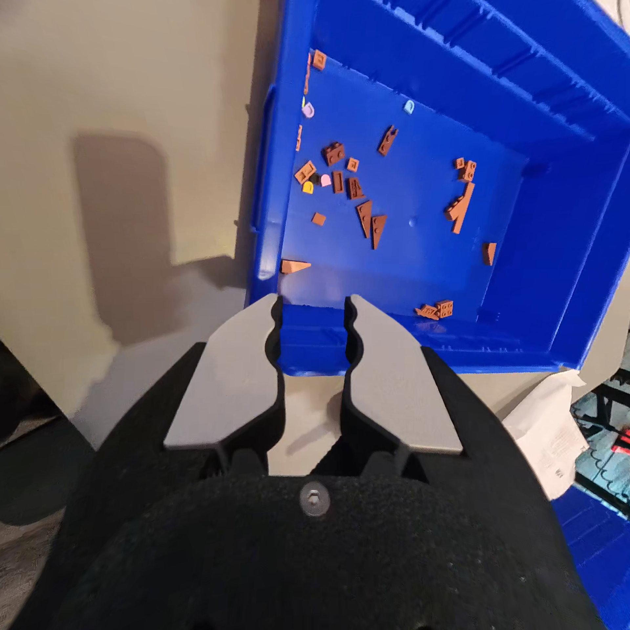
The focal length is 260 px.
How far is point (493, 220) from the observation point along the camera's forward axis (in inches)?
11.34

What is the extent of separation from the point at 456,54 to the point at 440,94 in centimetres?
3.9

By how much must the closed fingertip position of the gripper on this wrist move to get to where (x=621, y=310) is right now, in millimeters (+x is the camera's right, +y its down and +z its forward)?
(522, 2, 304)

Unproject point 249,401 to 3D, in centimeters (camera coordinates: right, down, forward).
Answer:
(-1.8, 2.4, 7.3)

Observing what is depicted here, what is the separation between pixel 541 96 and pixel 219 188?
24.9 cm

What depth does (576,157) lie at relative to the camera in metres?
0.247

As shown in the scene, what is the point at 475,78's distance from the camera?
7.46 inches

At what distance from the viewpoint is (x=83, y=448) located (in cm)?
28.3

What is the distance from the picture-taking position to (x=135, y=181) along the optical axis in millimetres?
171

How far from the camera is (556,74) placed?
0.178 metres

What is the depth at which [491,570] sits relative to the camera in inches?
1.65

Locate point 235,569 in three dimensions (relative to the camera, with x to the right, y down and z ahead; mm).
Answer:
(-12, 40, 41)

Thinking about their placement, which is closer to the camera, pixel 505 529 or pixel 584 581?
pixel 505 529

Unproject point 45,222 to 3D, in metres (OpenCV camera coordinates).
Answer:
(-0.164, -0.056, 0.161)

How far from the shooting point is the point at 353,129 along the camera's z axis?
0.211m

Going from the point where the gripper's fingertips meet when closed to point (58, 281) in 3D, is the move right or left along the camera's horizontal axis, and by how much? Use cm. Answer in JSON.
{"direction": "left", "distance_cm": 16.5}

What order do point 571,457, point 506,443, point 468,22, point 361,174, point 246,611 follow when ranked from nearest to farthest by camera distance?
point 246,611
point 506,443
point 468,22
point 361,174
point 571,457

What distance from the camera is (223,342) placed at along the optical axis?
0.094 m

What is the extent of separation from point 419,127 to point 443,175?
0.049 m

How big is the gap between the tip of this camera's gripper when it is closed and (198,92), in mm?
157

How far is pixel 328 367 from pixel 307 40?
0.579 ft

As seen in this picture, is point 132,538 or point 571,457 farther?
point 571,457

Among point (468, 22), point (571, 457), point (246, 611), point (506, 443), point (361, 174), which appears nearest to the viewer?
point (246, 611)

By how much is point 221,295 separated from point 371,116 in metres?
0.188

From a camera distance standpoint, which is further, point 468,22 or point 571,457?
point 571,457

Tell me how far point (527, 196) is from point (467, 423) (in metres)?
0.323

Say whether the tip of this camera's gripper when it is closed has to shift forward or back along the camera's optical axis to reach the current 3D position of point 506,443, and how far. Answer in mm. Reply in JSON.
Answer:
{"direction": "back", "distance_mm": 80}
